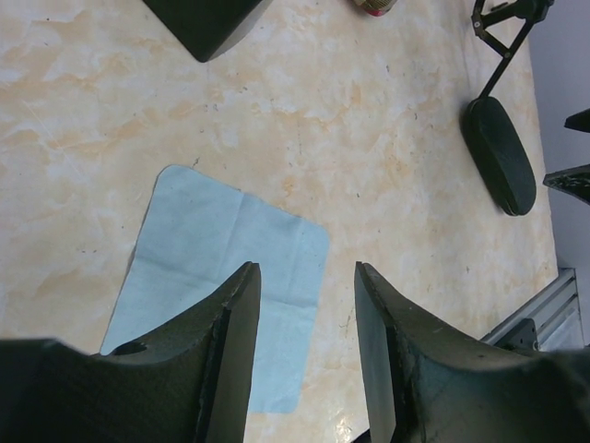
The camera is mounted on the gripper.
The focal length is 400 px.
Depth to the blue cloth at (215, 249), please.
24.9 centimeters

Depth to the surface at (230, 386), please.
9.0 centimeters

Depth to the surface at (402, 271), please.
36.7 centimeters

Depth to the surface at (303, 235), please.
29.4 centimeters

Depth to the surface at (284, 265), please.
28.2 centimeters

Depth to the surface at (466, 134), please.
44.6 centimeters

